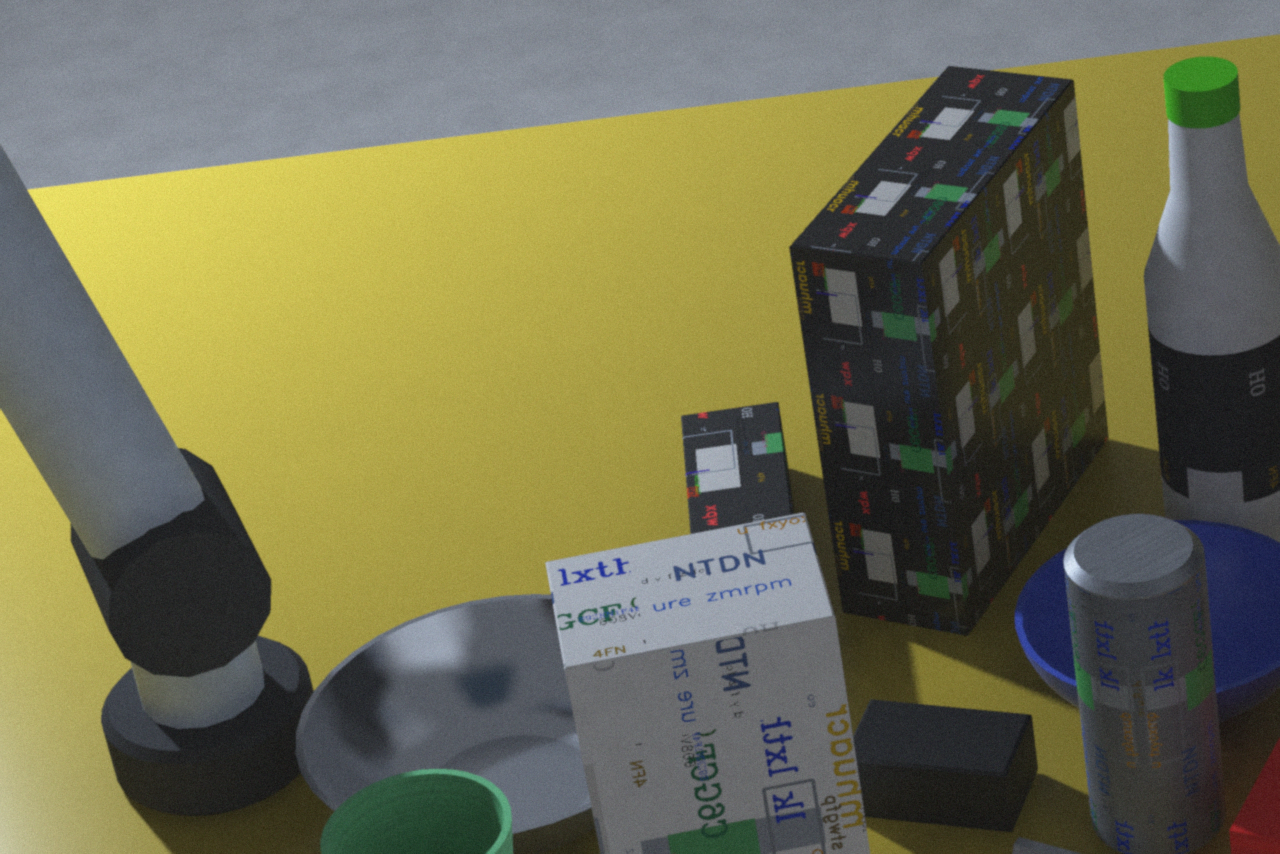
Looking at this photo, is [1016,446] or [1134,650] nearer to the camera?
[1134,650]

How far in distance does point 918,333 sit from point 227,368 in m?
0.486

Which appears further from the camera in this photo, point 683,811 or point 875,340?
point 875,340

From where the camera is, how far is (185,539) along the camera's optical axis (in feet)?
5.025

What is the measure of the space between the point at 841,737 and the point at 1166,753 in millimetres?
140

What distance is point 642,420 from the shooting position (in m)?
1.809

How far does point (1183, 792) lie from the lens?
4.794 ft

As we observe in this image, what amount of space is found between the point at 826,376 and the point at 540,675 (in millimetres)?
179

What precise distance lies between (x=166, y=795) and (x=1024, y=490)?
394mm

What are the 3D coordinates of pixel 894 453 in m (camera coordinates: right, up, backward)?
(0.107, -0.011, -1.587)

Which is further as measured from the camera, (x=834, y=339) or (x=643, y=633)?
(x=834, y=339)

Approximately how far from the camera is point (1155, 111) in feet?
6.528

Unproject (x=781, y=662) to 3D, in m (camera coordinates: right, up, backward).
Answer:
(0.051, -0.085, -1.372)

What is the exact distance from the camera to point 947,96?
5.381 feet

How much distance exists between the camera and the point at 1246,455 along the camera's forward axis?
1.596 meters

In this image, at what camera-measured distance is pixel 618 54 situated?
12.593 feet

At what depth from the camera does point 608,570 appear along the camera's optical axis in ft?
4.627

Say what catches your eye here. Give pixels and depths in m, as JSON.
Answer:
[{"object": "block", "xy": [945, 764], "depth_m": 1.504}, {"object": "can", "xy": [1146, 684], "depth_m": 1.431}]
